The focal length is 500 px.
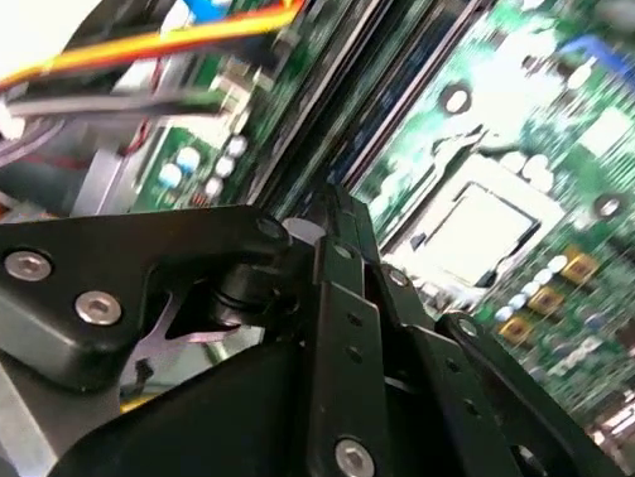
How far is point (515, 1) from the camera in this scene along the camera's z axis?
0.160 meters

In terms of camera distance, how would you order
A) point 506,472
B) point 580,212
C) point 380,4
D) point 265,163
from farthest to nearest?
point 580,212 → point 265,163 → point 380,4 → point 506,472

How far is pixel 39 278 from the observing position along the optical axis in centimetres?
7.2

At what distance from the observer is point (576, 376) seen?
238 millimetres

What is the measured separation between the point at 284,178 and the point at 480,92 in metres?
0.074

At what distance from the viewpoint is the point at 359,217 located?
0.514 ft

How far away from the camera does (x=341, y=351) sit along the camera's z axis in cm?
8.4

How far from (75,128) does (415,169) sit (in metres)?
0.135

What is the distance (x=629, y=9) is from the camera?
125mm

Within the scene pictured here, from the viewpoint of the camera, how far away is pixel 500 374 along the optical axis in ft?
0.367

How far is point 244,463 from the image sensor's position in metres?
0.064

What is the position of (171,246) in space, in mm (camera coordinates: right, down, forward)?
(-28, 2, 95)

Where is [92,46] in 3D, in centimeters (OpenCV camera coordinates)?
(-5.3, -4.6, 11.7)

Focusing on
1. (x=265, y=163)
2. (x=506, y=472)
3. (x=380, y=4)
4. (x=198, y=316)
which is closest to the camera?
(x=506, y=472)

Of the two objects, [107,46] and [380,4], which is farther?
[380,4]

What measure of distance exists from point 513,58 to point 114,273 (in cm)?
14.6

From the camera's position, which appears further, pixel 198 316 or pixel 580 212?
pixel 580 212

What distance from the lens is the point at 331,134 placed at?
17.7cm

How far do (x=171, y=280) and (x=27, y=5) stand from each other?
146mm

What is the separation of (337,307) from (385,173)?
0.332 feet

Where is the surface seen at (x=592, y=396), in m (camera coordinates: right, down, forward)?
(0.134, 0.077, 0.244)

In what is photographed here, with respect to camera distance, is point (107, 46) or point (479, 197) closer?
point (107, 46)

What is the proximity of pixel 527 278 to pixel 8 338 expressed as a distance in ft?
0.616
